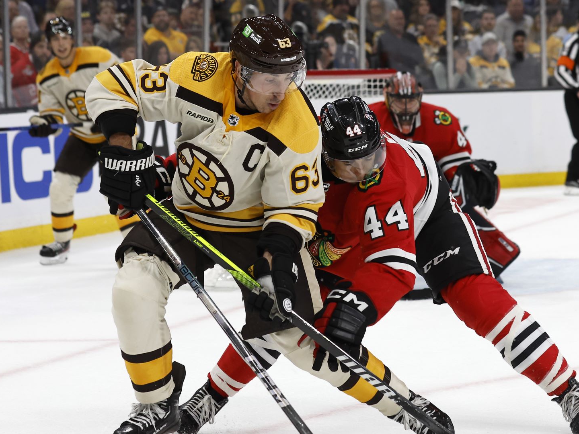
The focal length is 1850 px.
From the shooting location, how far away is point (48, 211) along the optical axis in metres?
11.6

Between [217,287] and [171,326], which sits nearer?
[171,326]

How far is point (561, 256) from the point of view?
9900 millimetres

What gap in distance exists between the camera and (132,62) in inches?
181

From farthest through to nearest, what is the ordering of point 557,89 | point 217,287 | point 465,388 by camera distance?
point 557,89 → point 217,287 → point 465,388

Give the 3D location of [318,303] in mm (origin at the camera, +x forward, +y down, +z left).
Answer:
(4484, 210, -70)

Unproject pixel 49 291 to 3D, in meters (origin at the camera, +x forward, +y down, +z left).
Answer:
(8.84, 0.36, 1.15)

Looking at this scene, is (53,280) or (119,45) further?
(119,45)

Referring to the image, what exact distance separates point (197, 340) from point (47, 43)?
4.57 metres

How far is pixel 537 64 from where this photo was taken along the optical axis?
55.9 ft

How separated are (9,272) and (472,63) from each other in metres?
7.72

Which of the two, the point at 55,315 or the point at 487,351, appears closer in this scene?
the point at 487,351

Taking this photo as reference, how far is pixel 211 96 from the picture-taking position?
14.4ft

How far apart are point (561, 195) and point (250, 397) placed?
984 centimetres

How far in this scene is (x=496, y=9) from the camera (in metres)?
17.1

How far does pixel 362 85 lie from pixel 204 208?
6.11m

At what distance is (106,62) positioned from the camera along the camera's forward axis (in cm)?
1040

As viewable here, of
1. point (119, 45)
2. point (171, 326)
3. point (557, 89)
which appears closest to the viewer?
point (171, 326)

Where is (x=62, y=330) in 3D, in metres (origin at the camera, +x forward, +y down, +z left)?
(7.23, 0.45, 0.89)

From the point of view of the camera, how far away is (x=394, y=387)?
457 cm

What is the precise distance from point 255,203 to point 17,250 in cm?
682

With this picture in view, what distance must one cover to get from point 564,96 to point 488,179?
8.15 meters

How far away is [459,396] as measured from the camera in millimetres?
5400
